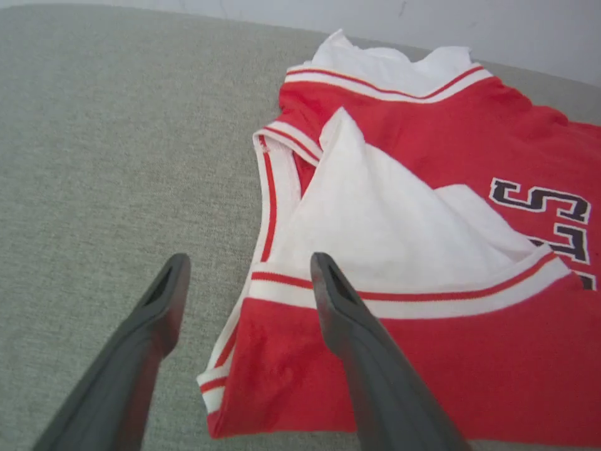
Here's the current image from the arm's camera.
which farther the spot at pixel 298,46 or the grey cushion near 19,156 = the spot at pixel 298,46
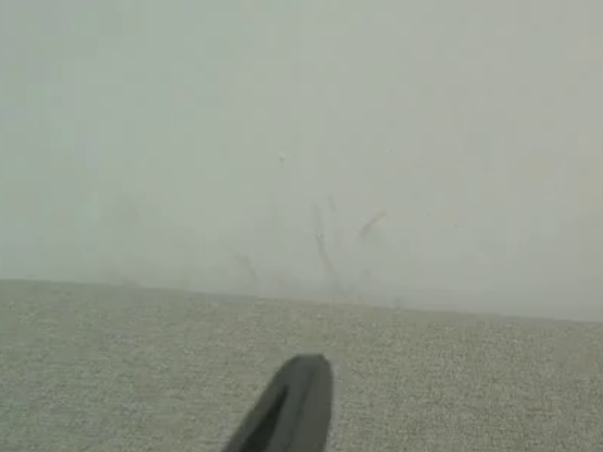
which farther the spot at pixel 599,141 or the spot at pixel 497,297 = the spot at pixel 497,297
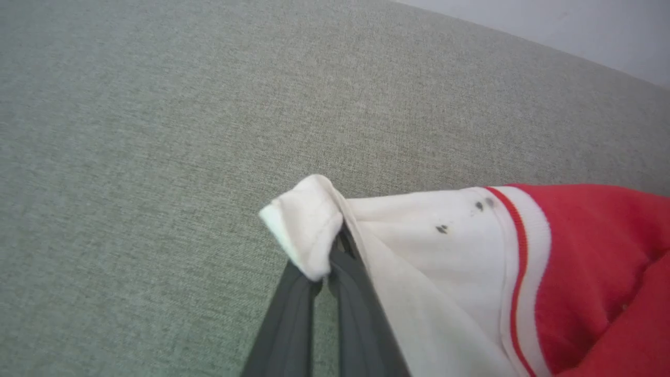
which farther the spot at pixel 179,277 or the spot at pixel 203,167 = the spot at pixel 203,167
